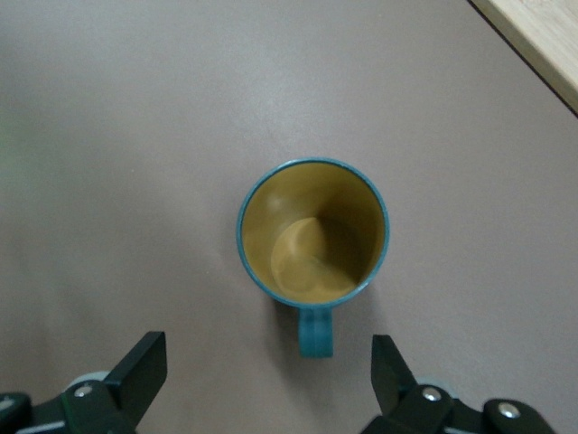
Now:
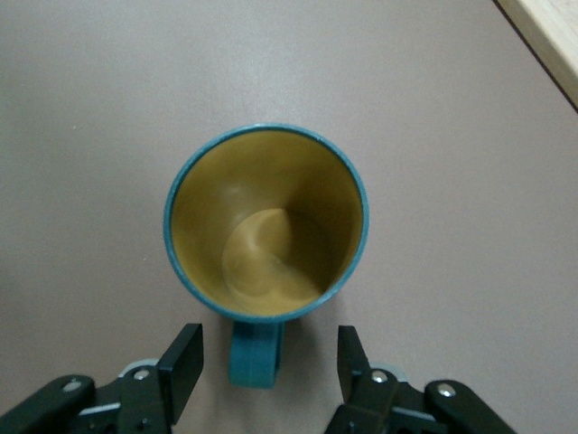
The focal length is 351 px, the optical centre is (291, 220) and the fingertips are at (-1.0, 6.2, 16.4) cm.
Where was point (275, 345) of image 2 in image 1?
[330, 324]
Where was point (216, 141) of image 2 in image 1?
[266, 176]
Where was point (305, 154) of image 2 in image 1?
[333, 176]
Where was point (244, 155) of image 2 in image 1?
[285, 185]
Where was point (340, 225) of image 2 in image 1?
[366, 227]
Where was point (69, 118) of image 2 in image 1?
[127, 163]
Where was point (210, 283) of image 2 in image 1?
[270, 282]
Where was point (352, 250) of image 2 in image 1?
[379, 247]
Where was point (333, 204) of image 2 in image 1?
[358, 212]
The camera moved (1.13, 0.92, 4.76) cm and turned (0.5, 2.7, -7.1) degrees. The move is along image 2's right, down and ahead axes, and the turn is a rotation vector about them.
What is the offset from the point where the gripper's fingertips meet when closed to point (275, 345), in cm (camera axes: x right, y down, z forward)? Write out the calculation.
In image 1: (330, 324)
Lens distortion: small
Without the rotation = (330, 324) rotated by (-0.5, -2.7, 7.1) degrees = (300, 330)
Parallax in x = 300 − 275 = 25 px
Pixels from centre = 300 − 291 = 9 px
Depth = (focal length × move right − pixels from centre × move ahead) ÷ parallax = (351 × 1.13 − 9 × 4.76) ÷ 25 = (396.63 − 42.84) ÷ 25 = 353.79 ÷ 25 = 14.2 cm
Right of the camera = (x − centre x) × depth ÷ focal length = (275 − 291) × 14.2 ÷ 351 = -0.6 cm
Down from the camera = (y − centre y) × depth ÷ focal length = (345 − 220) × 14.2 ÷ 351 = 5.1 cm
Offset = (right, down, depth) − fingertips = (-0.6, 5.1, 14.2) − (-1.0, 6.2, 16.4) = (0.4, -1.1, -2.2) cm
Is that point where the fingertips would close? maybe
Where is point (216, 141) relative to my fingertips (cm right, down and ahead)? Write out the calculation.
In image 1: (266, 176)
Lens distortion: small
Without the rotation = (266, 176) rotated by (-0.5, -2.7, 7.1) degrees = (255, 175)
Parallax in x = 255 − 216 = 39 px
Pixels from centre = 255 − 291 = -36 px
Depth = (focal length × move right − pixels from centre × move ahead) ÷ parallax = (351 × 1.13 − (-36) × 4.76) ÷ 39 = (396.63 − (-171.36)) ÷ 39 = 567.99 ÷ 39 = 14.6 cm
Right of the camera = (x − centre x) × depth ÷ focal length = (216 − 291) × 14.6 ÷ 351 = -3.1 cm
Down from the camera = (y − centre y) × depth ÷ focal length = (141 − 220) × 14.6 ÷ 351 = -3.3 cm
Offset = (right, down, depth) − fingertips = (-3.1, -3.3, 14.6) − (-1.0, 6.2, 16.4) = (-2.1, -9.5, -1.8) cm
Is that point where the fingertips would close? no
